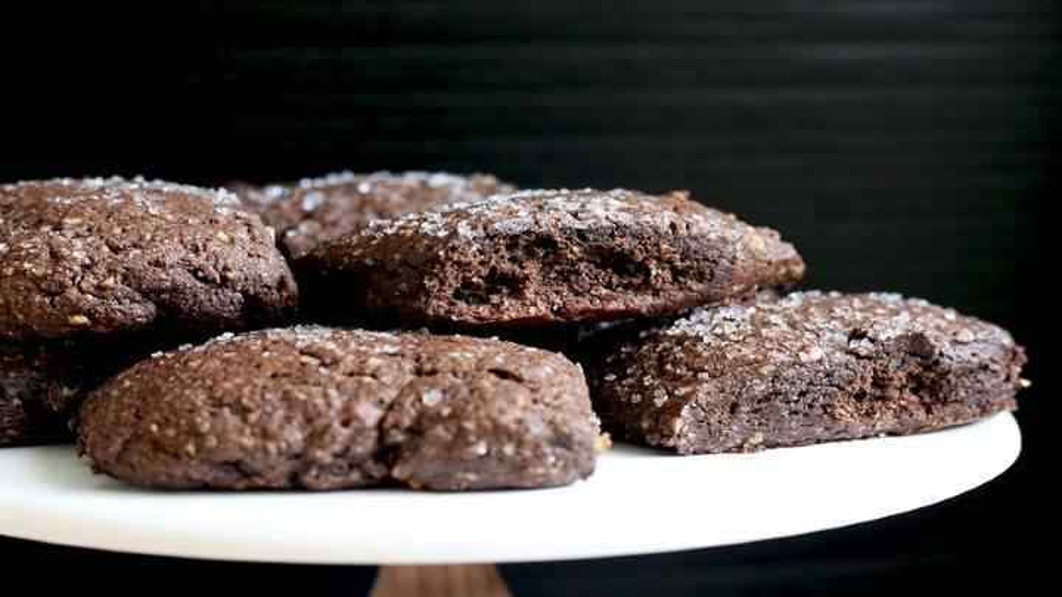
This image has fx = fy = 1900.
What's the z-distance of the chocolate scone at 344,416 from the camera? 0.317m
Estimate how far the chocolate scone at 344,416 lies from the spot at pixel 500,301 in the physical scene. 0.050m
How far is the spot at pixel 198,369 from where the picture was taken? 0.327m
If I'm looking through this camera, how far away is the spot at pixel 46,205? 0.360m
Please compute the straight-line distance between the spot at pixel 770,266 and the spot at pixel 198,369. 0.118m
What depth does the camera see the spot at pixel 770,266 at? 0.379m
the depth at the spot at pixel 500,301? 0.356m
